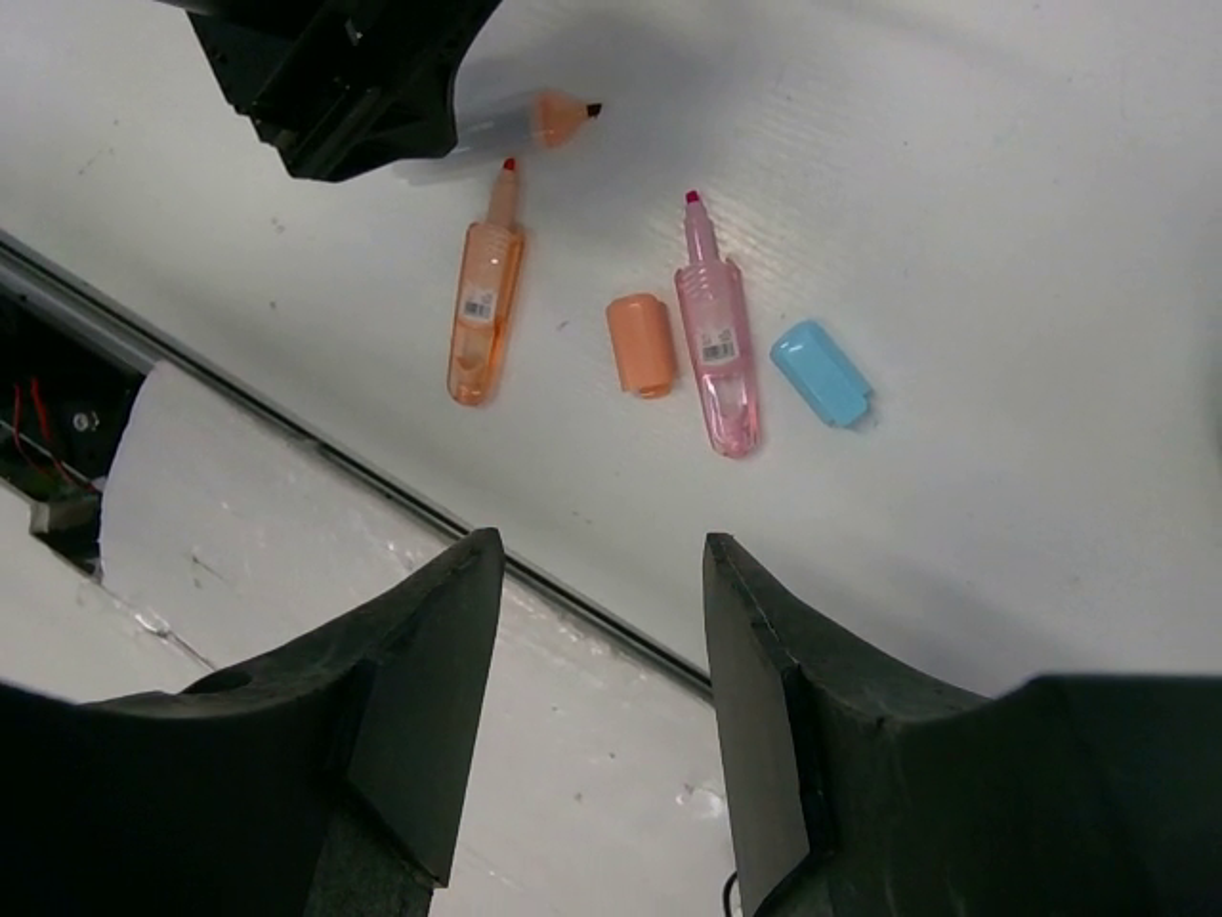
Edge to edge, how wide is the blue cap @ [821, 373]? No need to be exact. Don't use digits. two centimetres
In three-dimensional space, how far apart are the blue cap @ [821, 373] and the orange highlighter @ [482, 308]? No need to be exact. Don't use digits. fifteen centimetres
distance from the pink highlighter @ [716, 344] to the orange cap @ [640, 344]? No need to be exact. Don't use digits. three centimetres
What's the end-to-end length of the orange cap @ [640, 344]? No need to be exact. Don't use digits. five centimetres
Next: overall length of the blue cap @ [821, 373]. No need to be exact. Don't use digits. five centimetres
